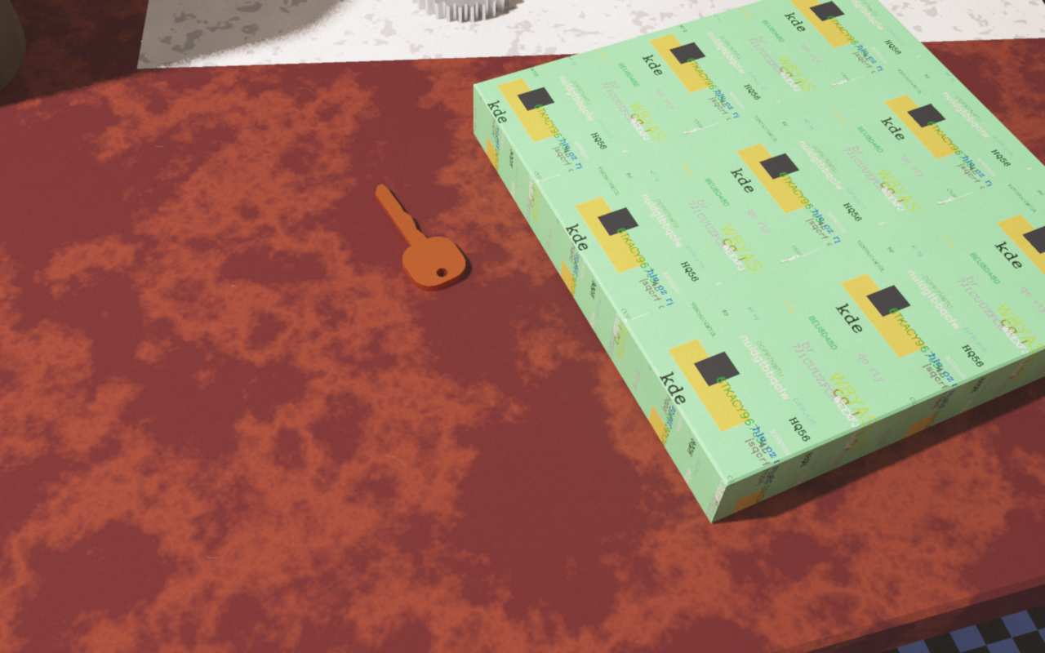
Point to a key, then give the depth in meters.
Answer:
[423, 250], 0.375 meters

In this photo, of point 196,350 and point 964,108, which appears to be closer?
point 196,350

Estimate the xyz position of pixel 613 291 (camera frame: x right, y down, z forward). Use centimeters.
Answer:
(2.9, -1.1, 33.8)

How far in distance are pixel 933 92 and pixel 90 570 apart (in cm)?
33.0

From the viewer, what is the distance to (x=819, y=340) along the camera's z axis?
1.081 ft

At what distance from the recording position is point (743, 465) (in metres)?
0.30

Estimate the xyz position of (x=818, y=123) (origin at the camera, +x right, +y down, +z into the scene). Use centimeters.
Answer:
(10.6, -7.3, 38.5)

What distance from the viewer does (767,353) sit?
0.33 m

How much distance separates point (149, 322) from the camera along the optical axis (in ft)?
1.17

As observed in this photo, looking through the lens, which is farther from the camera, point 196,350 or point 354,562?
point 196,350

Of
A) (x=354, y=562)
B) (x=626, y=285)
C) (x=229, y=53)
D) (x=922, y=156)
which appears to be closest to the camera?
(x=354, y=562)

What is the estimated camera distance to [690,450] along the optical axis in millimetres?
317

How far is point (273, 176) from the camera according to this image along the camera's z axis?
0.40 m

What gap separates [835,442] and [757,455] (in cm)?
2.6

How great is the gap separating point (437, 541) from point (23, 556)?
11.9 centimetres

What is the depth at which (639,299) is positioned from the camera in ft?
1.10

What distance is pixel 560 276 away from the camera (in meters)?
0.37

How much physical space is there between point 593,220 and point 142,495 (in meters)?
0.17
